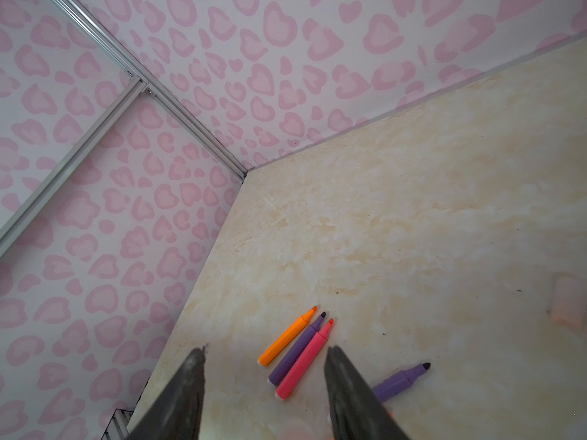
Input: Is the orange pen at column 285, row 338 to the right or left of the gripper in the image?
Output: right
Input: Would the fingertips overshoot the level of the purple pen at column 288, row 361 were the gripper moved 0.3 metres forward along its axis?
Output: yes
Input: Hey, the gripper's getting a bit close to the purple pen at column 288, row 361 — which way should it scoot sideways to line up?
Output: right
Input: would the gripper's fingertips end up short of the orange pen at column 285, row 338 after going 0.3 metres forward?
Output: no
